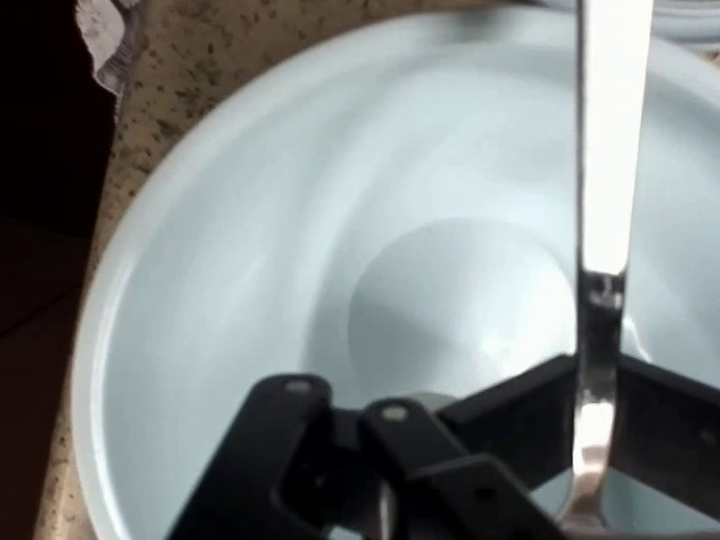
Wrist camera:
**Question:** From the camera's point of view, is pixel (408, 332) more than 10 centimeters away?
**Answer:** Yes

**Question:** the depth at the bowl at pixel (224, 234)? Reply in plain English.
**Answer:** In this image, the depth of the bowl at pixel (224, 234) is roughly 17.8 centimeters.

**Question:** Give me the range from the camera to pixel (111, 162). Reply in plain English.
**Answer:** Pixel (111, 162) is at a depth of 24.6 centimeters.

